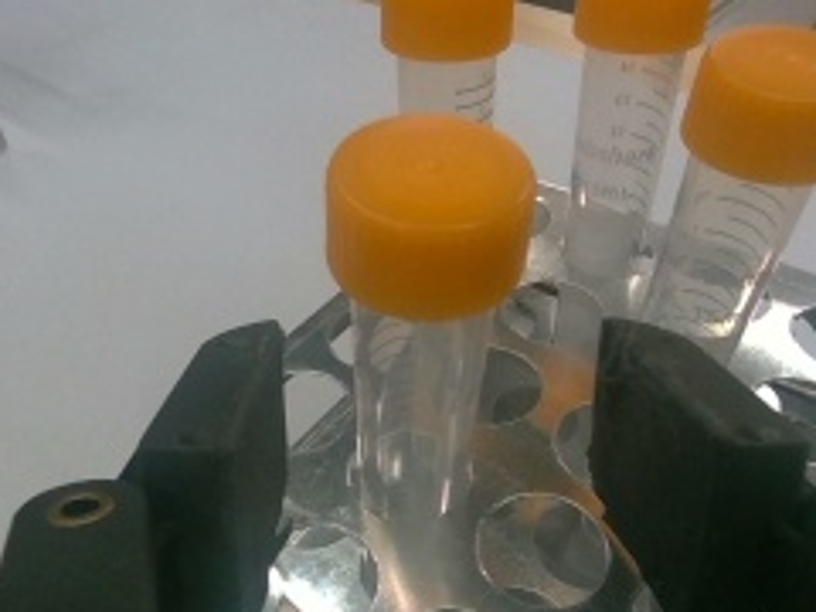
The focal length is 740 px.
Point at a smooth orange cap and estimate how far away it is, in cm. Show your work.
Pixel: (443, 15)
Edges: (382, 20), (511, 20)
Span in pixels = 511 − 382 = 129 px
Real span ≈ 2.0 cm
Depth = focal length × real span ÷ span in pixels = 740 × 2.0 ÷ 129 = 11.5 cm
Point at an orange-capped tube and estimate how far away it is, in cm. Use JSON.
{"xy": [430, 175], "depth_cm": 7.2}
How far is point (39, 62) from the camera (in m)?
0.401
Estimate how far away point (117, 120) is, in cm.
35.4
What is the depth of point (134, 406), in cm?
22.8
